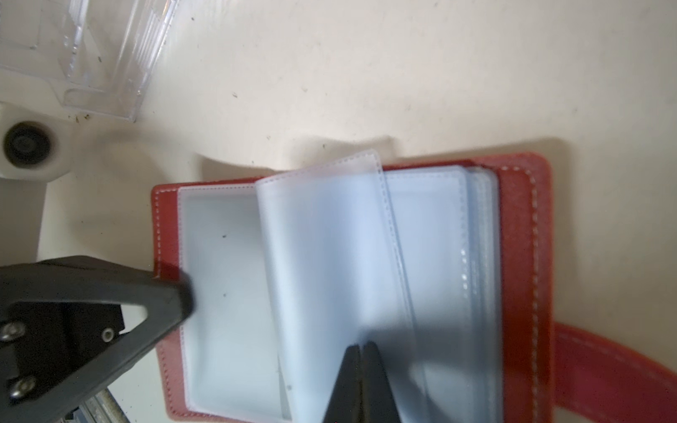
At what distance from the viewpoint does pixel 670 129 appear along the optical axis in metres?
0.052

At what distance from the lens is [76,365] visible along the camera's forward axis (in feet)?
0.455

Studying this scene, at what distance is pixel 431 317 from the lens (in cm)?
8.2

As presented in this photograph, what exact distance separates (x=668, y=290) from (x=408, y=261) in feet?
0.187

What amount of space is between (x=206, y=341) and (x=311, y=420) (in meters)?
0.065

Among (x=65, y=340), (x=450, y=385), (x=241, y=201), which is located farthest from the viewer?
(x=65, y=340)

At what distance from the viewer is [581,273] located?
6.5cm

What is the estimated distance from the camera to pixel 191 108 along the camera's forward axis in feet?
0.436

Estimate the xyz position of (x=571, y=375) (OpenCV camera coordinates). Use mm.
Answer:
(59, 38, 68)

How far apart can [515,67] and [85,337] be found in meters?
0.195

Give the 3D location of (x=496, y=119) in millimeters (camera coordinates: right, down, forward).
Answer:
(40, -22, 69)

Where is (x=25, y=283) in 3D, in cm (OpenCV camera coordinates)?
(-12.7, 2.7, 12.5)

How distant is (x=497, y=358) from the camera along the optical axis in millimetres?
75

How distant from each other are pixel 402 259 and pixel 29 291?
15.3 cm

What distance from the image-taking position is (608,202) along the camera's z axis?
0.195 feet

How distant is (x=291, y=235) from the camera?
4.04 inches

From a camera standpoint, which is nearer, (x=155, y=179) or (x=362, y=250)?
(x=362, y=250)

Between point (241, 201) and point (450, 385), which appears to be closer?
point (450, 385)

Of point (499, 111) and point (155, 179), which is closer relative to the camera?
point (499, 111)

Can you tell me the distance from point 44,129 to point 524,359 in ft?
0.797

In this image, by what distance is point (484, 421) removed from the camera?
0.079 meters

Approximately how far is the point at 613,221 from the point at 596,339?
2.7cm

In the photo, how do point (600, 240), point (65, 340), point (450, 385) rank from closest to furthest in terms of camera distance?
point (600, 240) < point (450, 385) < point (65, 340)
